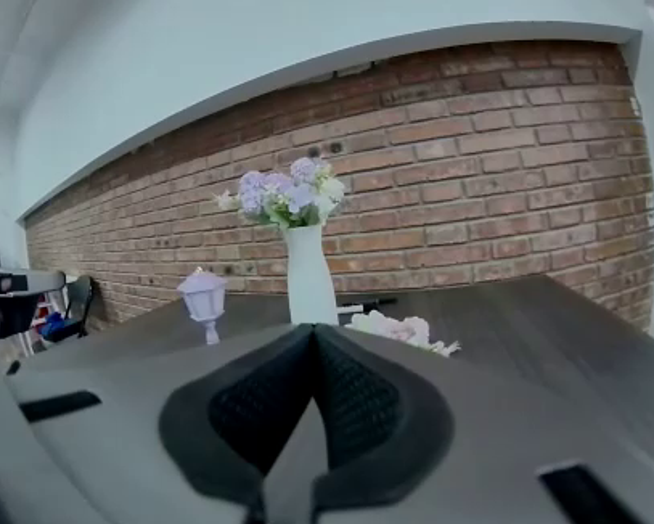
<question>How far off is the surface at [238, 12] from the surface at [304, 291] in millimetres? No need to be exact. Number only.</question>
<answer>883</answer>
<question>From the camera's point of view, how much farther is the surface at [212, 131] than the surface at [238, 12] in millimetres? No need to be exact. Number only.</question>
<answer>272</answer>
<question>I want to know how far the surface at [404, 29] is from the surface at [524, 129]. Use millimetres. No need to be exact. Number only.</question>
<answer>424</answer>
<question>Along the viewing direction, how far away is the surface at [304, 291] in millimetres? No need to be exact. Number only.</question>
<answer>459</answer>
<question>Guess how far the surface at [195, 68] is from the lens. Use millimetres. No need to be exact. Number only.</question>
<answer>583</answer>
